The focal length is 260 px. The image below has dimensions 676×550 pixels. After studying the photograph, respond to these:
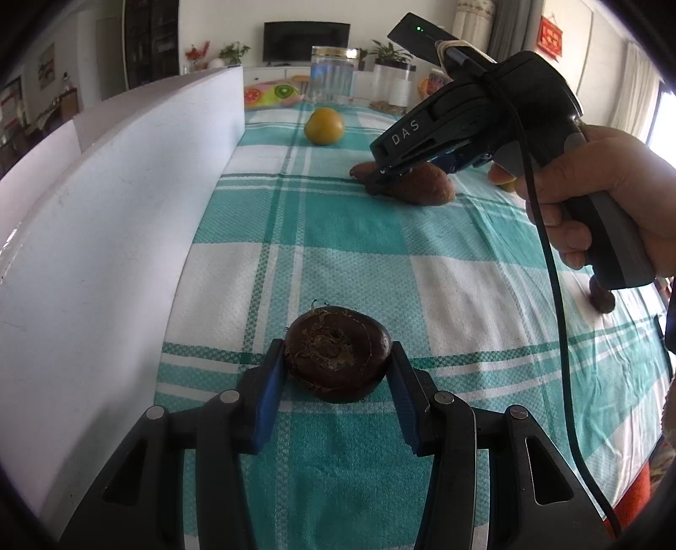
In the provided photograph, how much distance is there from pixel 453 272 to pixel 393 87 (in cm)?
43.3

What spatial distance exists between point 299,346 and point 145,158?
0.116 m

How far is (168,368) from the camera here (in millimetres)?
110

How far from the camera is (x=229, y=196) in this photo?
0.205 metres

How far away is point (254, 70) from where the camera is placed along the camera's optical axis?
1.914 meters

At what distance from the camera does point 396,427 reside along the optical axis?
10.5 cm

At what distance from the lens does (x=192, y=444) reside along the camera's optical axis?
60 mm

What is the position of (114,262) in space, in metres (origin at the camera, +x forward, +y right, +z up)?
(0.078, -0.089, 0.007)

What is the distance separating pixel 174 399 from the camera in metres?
0.101

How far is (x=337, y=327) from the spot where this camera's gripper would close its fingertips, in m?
0.027

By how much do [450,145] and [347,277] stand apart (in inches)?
4.11

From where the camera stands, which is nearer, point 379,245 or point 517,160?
point 517,160

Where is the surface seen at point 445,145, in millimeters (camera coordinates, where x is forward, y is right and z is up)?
(131, 66, 80)

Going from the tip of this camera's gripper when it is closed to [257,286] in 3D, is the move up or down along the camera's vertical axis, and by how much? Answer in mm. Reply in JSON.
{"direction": "up", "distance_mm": 31}

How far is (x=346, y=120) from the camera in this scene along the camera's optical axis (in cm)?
36.4

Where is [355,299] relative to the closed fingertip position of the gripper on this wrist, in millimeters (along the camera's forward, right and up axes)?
(20, 12, 23)

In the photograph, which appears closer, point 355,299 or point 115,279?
point 115,279

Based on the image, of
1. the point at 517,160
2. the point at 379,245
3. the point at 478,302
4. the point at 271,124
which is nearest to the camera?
the point at 517,160

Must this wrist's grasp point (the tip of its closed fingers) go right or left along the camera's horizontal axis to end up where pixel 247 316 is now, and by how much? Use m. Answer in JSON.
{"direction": "left", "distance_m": 0.047}

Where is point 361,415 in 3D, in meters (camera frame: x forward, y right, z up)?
(0.109, 0.012, -0.063)

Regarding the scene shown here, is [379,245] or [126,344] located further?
[379,245]

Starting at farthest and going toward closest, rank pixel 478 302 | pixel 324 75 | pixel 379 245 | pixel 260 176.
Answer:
pixel 324 75 → pixel 260 176 → pixel 379 245 → pixel 478 302

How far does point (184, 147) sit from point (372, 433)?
0.196 meters

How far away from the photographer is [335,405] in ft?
0.367

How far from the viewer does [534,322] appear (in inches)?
5.88

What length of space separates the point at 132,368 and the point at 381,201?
213 millimetres

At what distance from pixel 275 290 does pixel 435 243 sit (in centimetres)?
12.3
